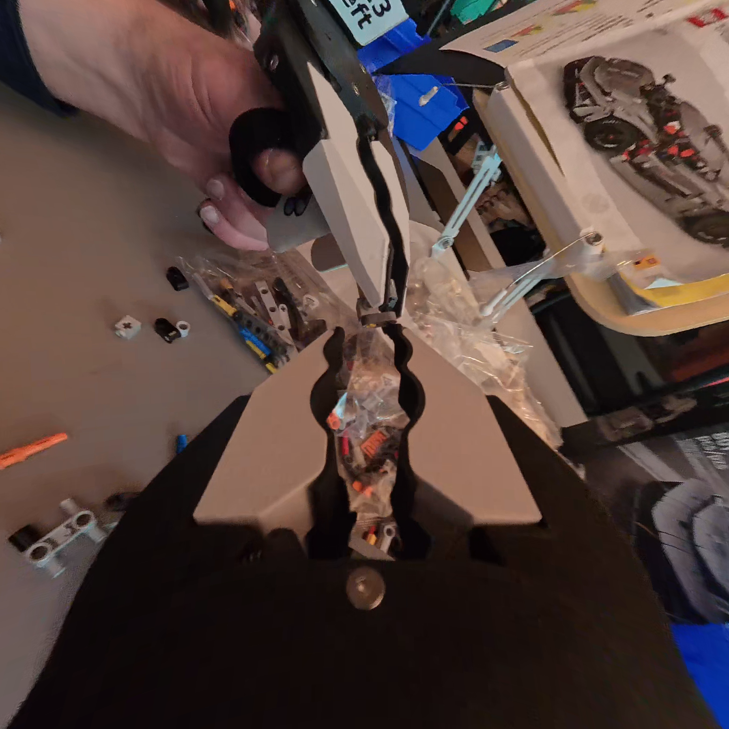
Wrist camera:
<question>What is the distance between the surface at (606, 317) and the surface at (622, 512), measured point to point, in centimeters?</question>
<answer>~26.8 cm</answer>
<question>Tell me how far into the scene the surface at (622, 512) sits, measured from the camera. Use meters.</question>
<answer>Its depth is about 0.372 m.</answer>
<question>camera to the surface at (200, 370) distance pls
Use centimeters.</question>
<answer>Its depth is about 21.3 cm.</answer>
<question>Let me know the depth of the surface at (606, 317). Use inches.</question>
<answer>9.4 in, roughly.</answer>
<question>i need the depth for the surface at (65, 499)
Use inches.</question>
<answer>It's roughly 6.0 in from the lens.</answer>
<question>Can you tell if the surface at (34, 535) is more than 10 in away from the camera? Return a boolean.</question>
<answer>False</answer>
